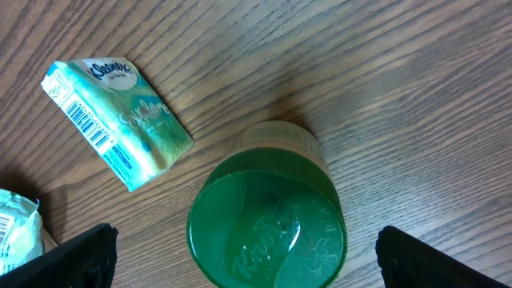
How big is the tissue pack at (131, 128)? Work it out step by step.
Actual span ≈ 7.5 cm
Edge pixels: (73, 60), (167, 170)
Apparent span = √((167 - 73)² + (170 - 60)²) = 145 px
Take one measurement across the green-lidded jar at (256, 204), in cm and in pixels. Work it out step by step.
Actual span ≈ 5.6 cm
Edge pixels: (193, 204), (340, 204)
Apparent span = 340 - 193 = 147 px
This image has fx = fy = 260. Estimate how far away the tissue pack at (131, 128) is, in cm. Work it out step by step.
Distance from the camera = focal length × actual span / apparent span = 260 × 7.5 / 145 = 13.4 cm
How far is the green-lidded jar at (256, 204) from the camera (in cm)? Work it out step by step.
Distance from the camera = focal length × actual span / apparent span = 260 × 5.6 / 147 = 9.9 cm
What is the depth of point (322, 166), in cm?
11.4
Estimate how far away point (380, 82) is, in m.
0.158
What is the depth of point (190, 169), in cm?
19.4
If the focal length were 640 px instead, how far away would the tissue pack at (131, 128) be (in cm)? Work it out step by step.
Distance from the camera = focal length × actual span / apparent span = 640 × 7.5 / 145 = 33.1 cm
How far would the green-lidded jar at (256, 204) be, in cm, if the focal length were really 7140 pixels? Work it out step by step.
Distance from the camera = focal length × actual span / apparent span = 7140 × 5.6 / 147 = 272.0 cm
